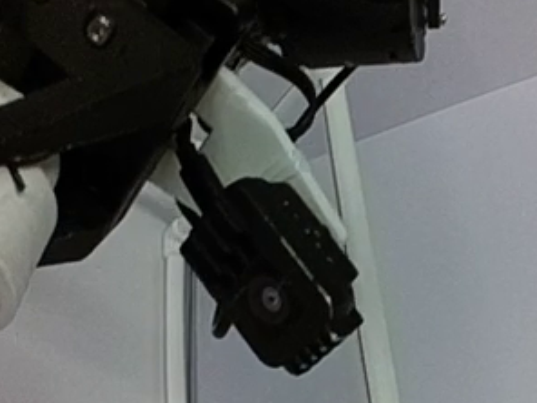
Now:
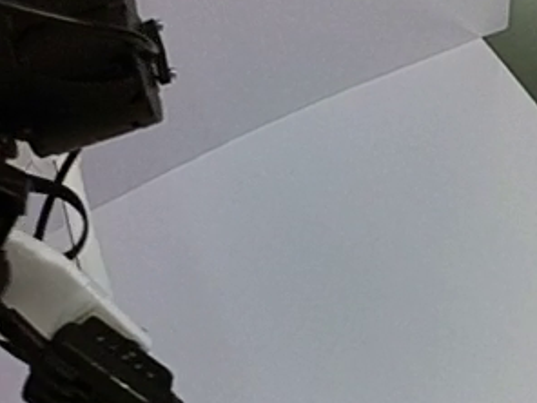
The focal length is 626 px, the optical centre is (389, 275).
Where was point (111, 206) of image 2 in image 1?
[370, 141]
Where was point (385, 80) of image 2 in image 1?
out of view
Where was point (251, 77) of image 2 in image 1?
[519, 27]
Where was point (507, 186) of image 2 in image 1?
out of view
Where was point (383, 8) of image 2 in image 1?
out of view
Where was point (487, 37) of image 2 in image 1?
out of view
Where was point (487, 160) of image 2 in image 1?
out of view
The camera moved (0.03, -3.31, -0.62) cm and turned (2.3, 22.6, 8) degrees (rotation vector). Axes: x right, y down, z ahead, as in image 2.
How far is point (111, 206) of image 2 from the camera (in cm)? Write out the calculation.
Same point in image 1: (370, 141)
Lens distortion: too large to triangulate
Depth by eye ≈ 86.3 cm
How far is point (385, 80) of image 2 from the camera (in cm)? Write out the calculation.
Same point in image 1: out of view, so can't triangulate
Depth by eye ≈ 91.8 cm
